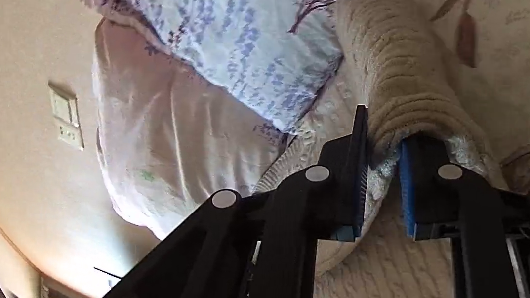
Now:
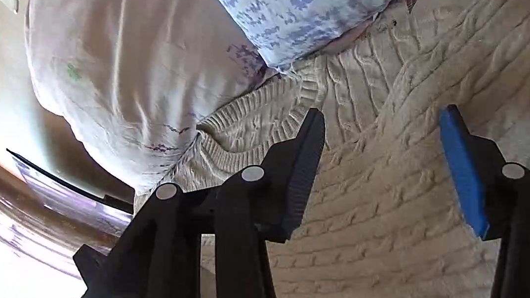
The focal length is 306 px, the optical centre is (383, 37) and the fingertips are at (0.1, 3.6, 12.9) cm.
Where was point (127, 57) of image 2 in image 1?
[186, 154]
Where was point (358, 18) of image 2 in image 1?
[318, 79]
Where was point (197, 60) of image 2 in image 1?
[235, 142]
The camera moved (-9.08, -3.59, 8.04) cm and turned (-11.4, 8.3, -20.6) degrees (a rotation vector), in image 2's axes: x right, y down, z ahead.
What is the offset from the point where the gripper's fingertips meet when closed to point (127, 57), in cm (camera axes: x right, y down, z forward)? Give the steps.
In image 1: (186, 154)
Lens distortion: too large to triangulate
Estimated depth ~ 22.1 cm
Right of the camera ~ -25.2 cm
Down from the camera ~ 1.9 cm
Offset = (right, down, depth) - fingertips = (-25.2, 1.9, 22.1) - (0.1, 3.6, 12.9) = (-25.3, -1.7, 9.2) cm
Would the fingertips close on that exact spot? no
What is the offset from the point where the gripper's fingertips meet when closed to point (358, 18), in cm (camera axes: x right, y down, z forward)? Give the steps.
In image 1: (318, 79)
Lens distortion: small
Corrected for the turn = (318, 79) rotated by (11.4, -8.3, 20.6) degrees = (270, -15)
Parallax in x = 270 - 358 = -88 px
Pixels from centre = 270 - 383 = -113 px
Depth = (focal length * move right - pixels from centre * move ahead) / parallax = (306 * (-9.08) - (-113) * 8.04) / (-88) = (-2778.48 - (-908.52)) / (-88) = -1869.96 / (-88) = 21.2 cm
Right of the camera = (x - centre x) * depth / focal length = (358 - 383) * 21.2 / 306 = -1.7 cm
Down from the camera = (y - centre y) * depth / focal length = (18 - 37) * 21.2 / 306 = -1.3 cm
Offset = (right, down, depth) - fingertips = (-1.7, -1.3, 21.2) - (0.1, 3.6, 12.9) = (-1.8, -4.9, 8.3) cm
Would the fingertips close on that exact spot? no
